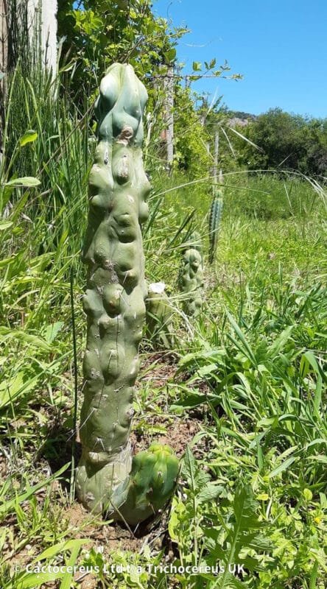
How wide is the smaller cactus in background at column 215, row 219, for grasping purposes? [m] Format: JSON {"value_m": 0.04}
What length does the smaller cactus in background at column 215, row 219 have? [m] Format: JSON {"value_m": 0.34}
